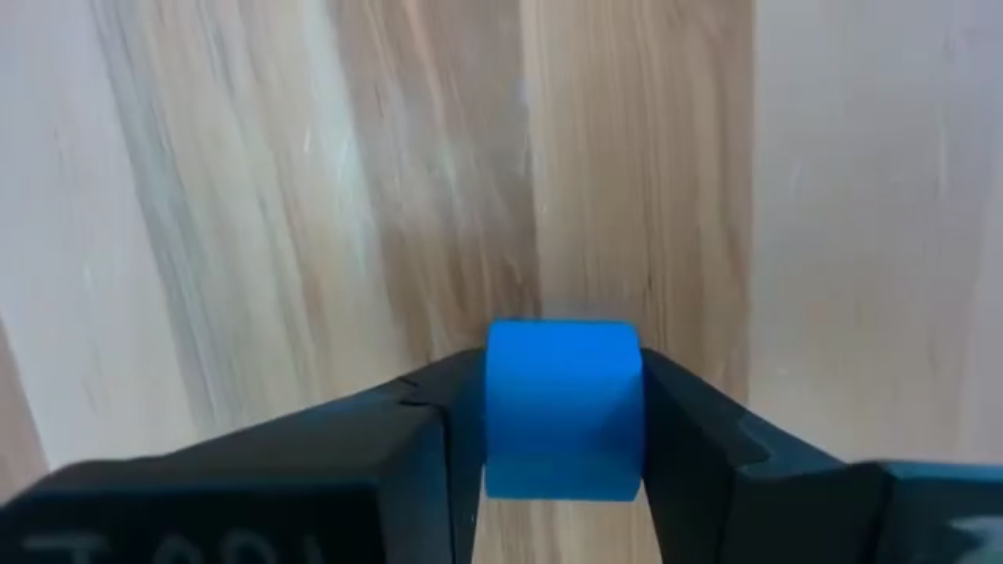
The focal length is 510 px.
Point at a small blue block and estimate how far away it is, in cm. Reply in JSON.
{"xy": [566, 383], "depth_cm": 8.7}
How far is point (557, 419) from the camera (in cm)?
8.6
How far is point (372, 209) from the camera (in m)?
0.104
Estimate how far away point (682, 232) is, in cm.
9.9
